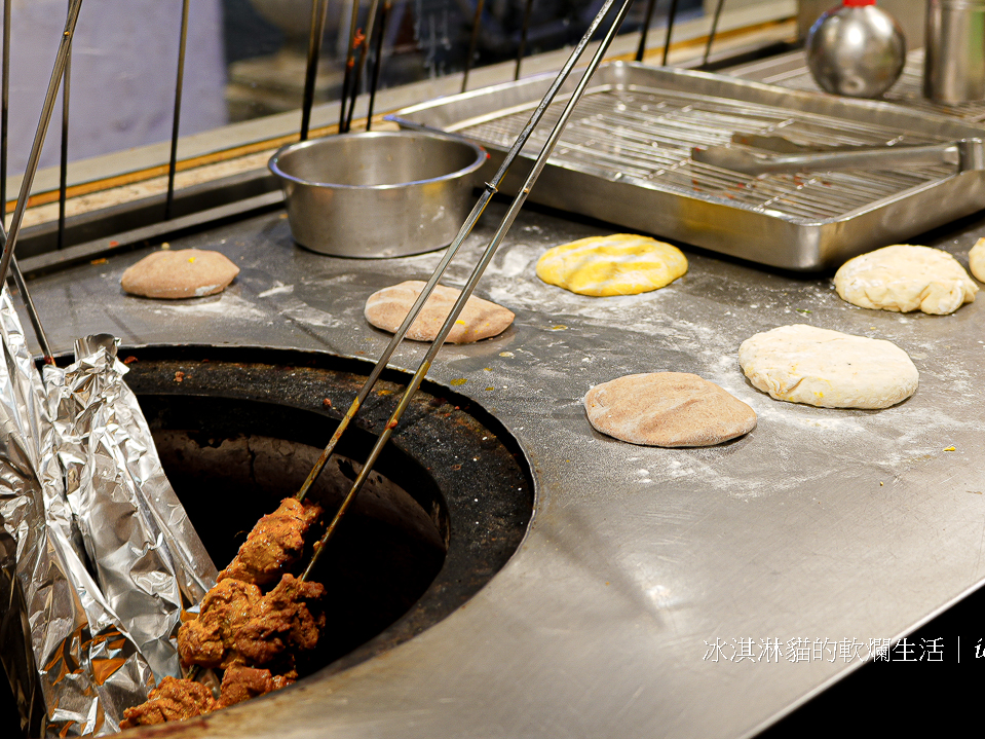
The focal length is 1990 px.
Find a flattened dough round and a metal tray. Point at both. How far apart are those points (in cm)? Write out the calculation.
Flattened dough round: at (827, 368), depth ≈ 130.2 cm
Metal tray: at (715, 201), depth ≈ 147.8 cm
Gap in the image plane ≈ 11.8 cm
Depth gap = 147.8 - 130.2 = 17.6 cm
Distance = √(gap in the image plane² + depth gap²) = √(11.8² + 17.6²) = 21.2 cm
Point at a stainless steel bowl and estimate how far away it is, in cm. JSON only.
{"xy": [378, 191], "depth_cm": 150.3}
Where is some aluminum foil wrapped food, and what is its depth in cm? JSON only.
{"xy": [51, 490], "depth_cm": 122.5}
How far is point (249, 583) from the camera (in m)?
1.217
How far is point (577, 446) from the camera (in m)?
1.258
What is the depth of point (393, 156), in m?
1.606
